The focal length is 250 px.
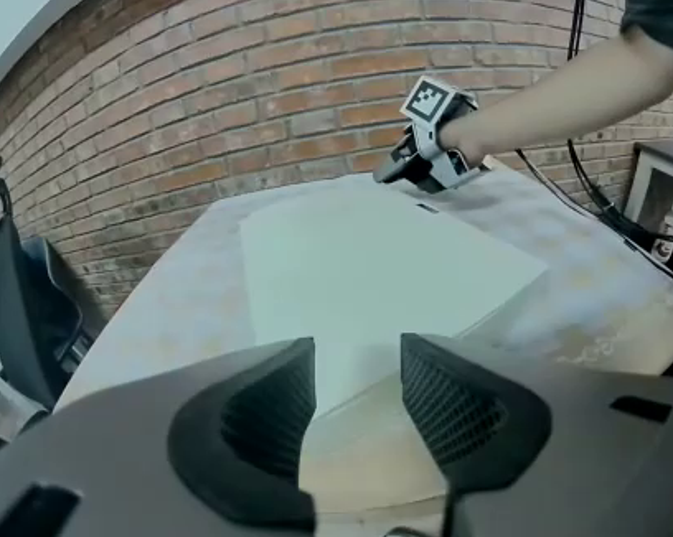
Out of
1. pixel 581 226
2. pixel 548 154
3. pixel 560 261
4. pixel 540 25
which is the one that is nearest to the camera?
pixel 560 261

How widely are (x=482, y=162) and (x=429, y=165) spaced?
82 mm

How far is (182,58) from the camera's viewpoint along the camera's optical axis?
42.6cm

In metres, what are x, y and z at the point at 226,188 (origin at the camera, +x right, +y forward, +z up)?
(-0.310, 0.644, 0.214)

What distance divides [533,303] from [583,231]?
0.614ft

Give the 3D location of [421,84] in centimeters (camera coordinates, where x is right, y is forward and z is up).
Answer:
(12.0, 28.1, 26.0)

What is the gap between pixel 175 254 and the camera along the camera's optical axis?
47.5cm

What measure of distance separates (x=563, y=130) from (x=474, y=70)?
0.441 meters

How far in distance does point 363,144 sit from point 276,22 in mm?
364

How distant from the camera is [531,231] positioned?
0.304 metres

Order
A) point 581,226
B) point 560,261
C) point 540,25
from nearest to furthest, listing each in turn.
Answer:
point 560,261
point 581,226
point 540,25

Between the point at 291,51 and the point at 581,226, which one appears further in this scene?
the point at 291,51

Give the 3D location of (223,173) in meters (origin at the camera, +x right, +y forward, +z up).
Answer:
(-0.312, 0.617, 0.248)

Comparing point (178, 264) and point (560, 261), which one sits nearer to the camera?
point (560, 261)

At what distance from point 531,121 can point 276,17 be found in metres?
0.570

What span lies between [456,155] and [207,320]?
40.5cm

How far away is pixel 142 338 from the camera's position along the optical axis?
301 millimetres

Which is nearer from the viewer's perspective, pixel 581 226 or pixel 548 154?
pixel 581 226

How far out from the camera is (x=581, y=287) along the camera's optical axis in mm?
212

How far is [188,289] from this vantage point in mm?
369

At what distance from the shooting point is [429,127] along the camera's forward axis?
287 mm

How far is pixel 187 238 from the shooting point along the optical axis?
527mm

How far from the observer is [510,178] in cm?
43.8
